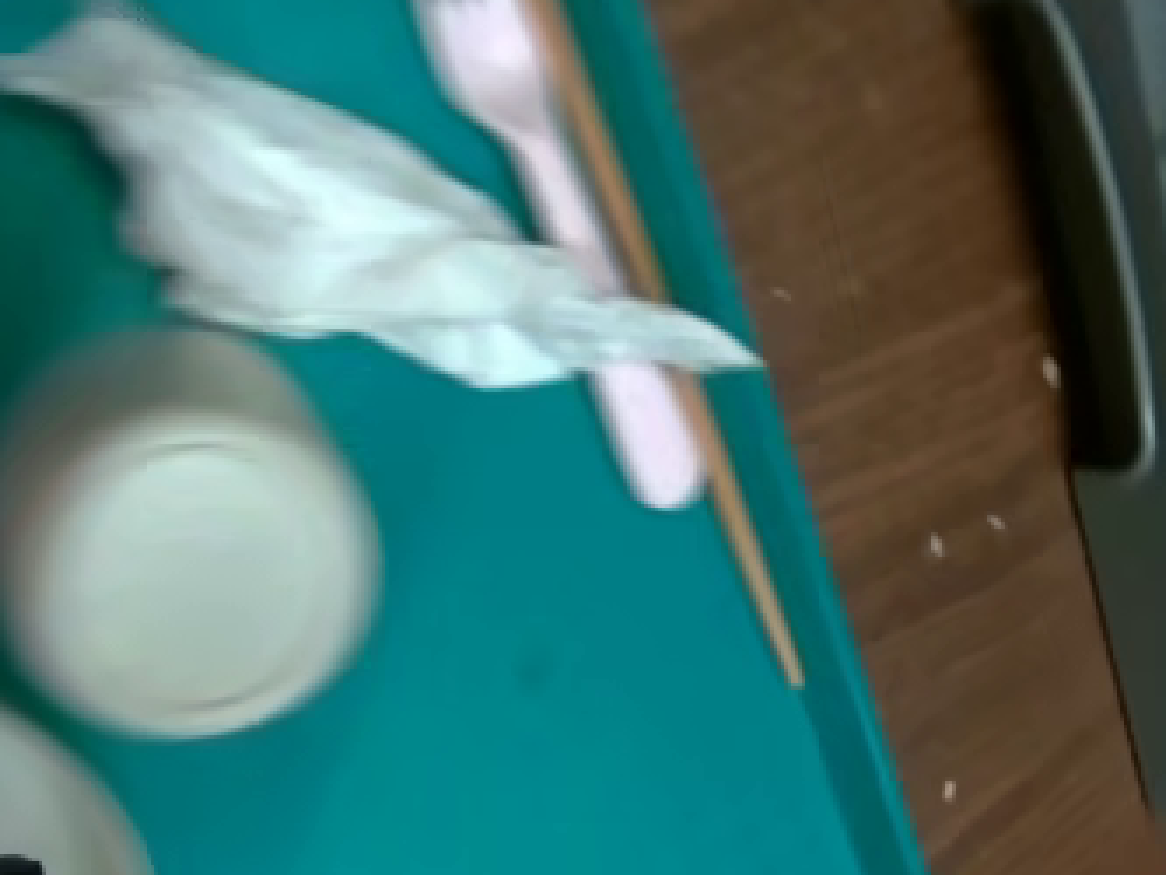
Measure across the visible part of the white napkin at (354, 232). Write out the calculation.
Actual size: about 4.8 cm
Endpoints: (305, 333), (400, 142)
Size in the image = sqrt((400 - 305)^2 + (333 - 142)^2) = 213 px
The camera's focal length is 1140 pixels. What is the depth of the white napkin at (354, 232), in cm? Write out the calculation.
Distance from the camera = focal length * actual size / size in the image = 1140 * 4.8 / 213 = 25.7 cm
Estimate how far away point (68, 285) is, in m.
0.244
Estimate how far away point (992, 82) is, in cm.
33.6
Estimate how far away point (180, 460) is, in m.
0.180
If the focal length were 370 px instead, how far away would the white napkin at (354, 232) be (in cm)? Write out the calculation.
Distance from the camera = focal length * actual size / size in the image = 370 * 4.8 / 213 = 8.3 cm
